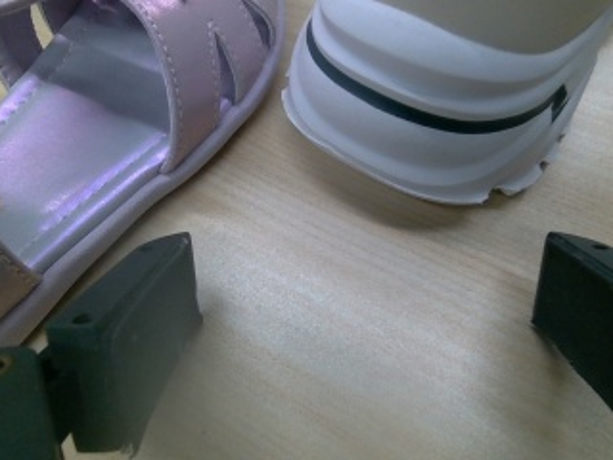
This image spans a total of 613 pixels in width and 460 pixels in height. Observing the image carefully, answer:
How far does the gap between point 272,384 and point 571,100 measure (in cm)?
10.2

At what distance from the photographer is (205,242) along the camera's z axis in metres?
0.112

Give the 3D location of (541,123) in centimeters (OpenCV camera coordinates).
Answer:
(5.7, -2.6, 9.8)

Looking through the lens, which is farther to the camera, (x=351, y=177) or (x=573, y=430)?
(x=351, y=177)

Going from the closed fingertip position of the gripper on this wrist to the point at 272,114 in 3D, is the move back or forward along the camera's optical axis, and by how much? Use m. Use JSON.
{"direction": "forward", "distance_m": 0.020}

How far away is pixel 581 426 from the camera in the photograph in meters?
0.086

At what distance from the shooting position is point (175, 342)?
82 millimetres

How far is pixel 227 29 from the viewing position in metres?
0.107

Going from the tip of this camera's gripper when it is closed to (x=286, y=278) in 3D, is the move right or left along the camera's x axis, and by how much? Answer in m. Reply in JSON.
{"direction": "left", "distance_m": 0.020}

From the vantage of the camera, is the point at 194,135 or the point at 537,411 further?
the point at 194,135

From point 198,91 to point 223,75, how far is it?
0.015m

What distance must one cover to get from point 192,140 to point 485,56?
2.85 inches

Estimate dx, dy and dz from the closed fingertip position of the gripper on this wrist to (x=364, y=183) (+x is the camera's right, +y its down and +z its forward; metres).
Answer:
(0.002, -0.020, 0.006)

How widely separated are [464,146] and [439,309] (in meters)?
0.039

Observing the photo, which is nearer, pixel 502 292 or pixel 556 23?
pixel 556 23

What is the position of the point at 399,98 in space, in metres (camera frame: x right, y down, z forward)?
(0.020, -0.028, 0.089)

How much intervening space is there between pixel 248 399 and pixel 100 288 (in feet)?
0.137

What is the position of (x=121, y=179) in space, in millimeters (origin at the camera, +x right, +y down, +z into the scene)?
(-46, -13, 106)

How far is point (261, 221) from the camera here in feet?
0.373

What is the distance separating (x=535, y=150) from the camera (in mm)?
103

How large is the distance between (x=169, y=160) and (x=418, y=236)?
2.65 inches

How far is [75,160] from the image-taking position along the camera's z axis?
0.113m

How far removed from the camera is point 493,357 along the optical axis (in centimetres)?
9.4

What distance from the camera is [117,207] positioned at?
0.104 m

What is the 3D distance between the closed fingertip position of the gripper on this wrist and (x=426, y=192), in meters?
0.024
